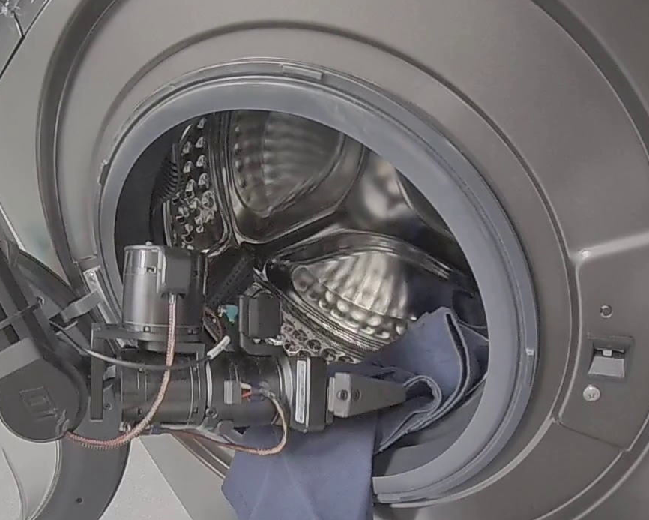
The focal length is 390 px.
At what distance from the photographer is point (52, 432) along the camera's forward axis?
0.587 ft

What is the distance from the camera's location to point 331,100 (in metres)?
0.174

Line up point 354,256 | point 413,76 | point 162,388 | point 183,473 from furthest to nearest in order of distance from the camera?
point 354,256
point 183,473
point 162,388
point 413,76

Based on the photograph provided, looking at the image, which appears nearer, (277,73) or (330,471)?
(277,73)

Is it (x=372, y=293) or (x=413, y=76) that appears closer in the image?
(x=413, y=76)

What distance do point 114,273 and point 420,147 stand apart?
0.263 metres

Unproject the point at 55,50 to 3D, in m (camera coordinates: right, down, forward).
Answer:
(-0.156, -0.149, 0.207)

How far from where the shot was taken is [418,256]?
1.681ft

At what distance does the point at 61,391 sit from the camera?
0.181 metres

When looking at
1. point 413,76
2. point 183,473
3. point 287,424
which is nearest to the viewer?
point 413,76

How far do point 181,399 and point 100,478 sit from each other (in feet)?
0.793

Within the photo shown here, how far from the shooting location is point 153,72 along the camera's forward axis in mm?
205

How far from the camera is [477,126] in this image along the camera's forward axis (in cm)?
16.0

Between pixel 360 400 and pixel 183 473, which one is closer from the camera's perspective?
pixel 360 400

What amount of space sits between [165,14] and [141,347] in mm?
193

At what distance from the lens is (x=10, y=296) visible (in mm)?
177

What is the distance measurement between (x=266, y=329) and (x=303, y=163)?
0.309 meters

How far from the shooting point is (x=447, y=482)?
23.7 centimetres

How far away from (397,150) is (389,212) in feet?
1.103

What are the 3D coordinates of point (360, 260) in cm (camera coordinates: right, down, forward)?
(4.9, 0.0, 55.6)

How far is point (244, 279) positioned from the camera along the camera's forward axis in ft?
1.971

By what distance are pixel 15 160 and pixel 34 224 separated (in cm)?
7.2

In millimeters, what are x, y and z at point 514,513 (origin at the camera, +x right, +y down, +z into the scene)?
(136, 150, 223)
